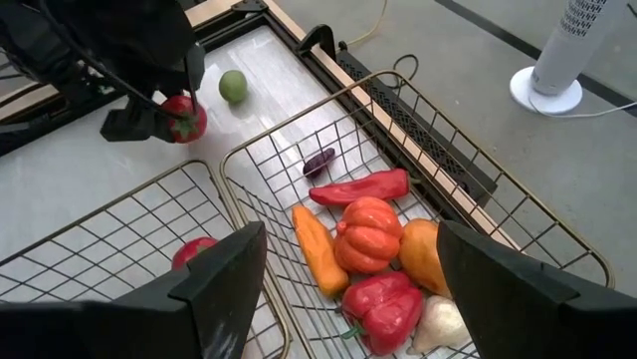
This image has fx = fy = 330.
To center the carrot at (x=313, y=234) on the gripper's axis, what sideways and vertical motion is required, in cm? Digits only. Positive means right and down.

(-2.3, 13.7)

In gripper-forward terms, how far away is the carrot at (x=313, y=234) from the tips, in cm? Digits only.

24.2

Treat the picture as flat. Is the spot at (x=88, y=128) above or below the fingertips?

above

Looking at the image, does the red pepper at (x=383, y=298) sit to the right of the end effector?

yes

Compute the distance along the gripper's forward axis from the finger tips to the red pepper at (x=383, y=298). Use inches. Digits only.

6.1

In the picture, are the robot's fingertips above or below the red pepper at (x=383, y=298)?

above

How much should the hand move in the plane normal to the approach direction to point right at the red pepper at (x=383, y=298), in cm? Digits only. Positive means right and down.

(4.6, 15.6)

